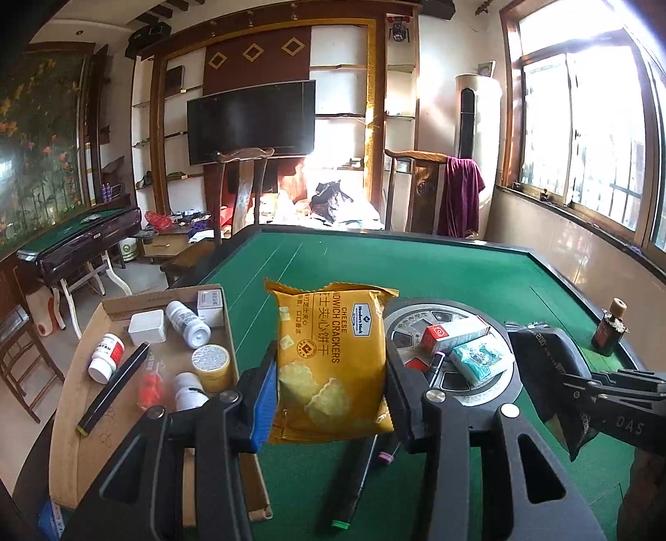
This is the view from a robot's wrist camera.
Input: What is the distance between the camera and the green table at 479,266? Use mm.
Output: about 526 mm
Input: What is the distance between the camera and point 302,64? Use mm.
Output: about 1694 mm
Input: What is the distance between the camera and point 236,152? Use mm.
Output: about 885 mm
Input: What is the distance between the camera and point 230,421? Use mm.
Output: about 66 mm
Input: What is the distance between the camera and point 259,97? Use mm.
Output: about 1763 mm
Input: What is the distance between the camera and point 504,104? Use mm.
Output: about 1403 mm
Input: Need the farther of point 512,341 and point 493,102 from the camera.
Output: point 493,102
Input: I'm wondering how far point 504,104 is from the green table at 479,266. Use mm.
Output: about 1924 mm
